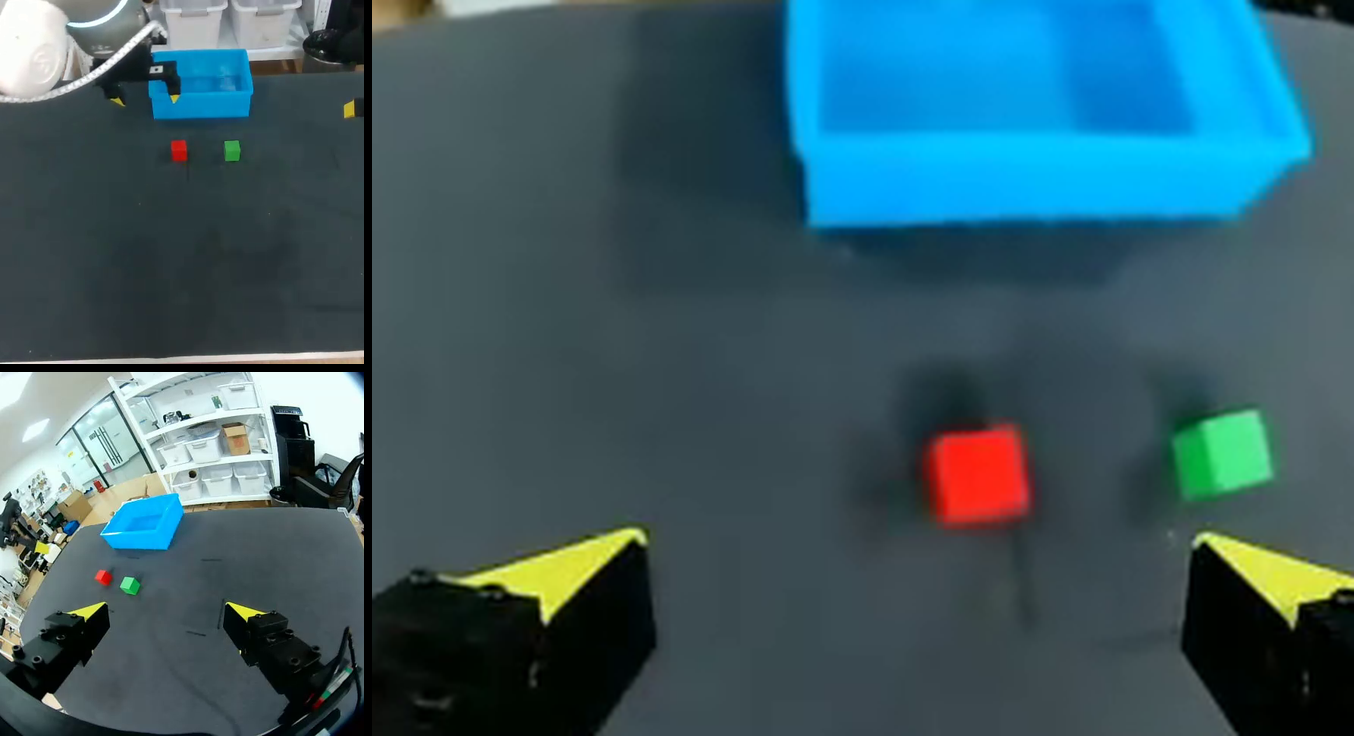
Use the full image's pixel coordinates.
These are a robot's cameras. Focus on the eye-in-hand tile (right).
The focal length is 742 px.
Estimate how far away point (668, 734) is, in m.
0.229
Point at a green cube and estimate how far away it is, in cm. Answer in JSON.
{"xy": [1222, 454], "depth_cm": 28.0}
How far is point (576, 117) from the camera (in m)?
0.335
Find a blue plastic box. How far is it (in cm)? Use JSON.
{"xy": [1046, 166], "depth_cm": 29.7}
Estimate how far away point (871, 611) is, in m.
0.263
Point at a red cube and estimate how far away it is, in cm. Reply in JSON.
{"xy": [983, 478], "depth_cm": 26.3}
